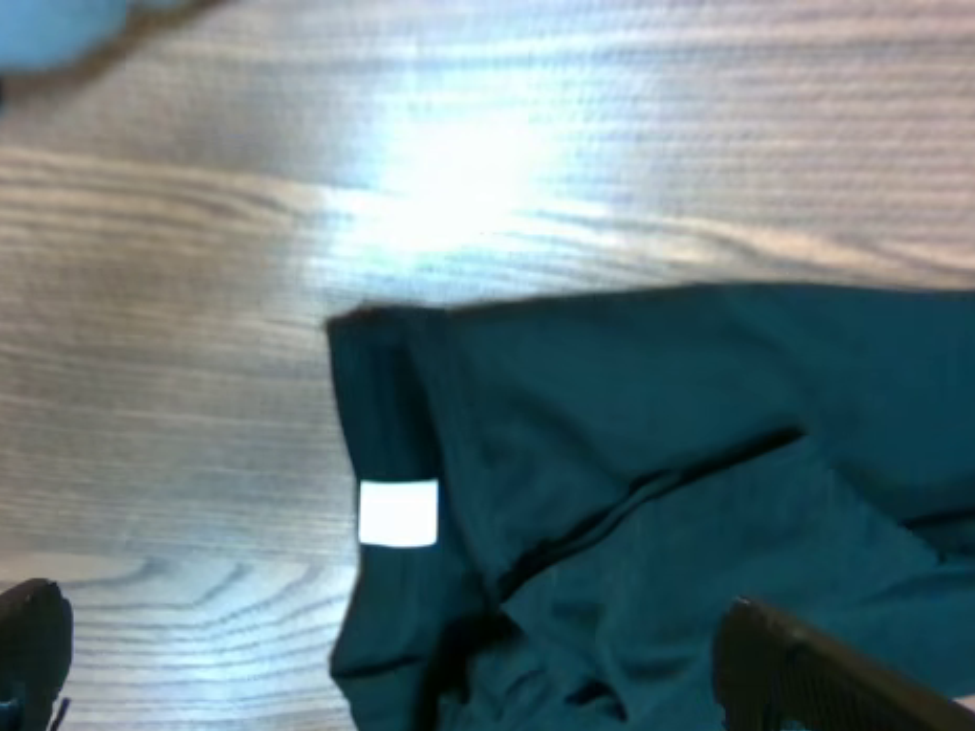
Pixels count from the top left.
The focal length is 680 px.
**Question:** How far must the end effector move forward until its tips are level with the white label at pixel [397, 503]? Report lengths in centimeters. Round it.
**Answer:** 17 cm.

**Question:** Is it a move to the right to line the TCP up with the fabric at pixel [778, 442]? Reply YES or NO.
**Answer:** YES.

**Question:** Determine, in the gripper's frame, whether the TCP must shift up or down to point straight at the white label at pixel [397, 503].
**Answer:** Down.

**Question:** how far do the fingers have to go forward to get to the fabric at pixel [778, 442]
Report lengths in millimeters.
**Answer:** 186 mm.

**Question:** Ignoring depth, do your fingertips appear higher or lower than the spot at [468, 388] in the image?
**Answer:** Lower.

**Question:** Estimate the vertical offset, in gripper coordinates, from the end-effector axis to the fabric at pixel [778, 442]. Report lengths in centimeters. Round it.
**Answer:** 9 cm down.

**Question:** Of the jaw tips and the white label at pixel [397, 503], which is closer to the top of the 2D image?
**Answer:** The white label at pixel [397, 503].

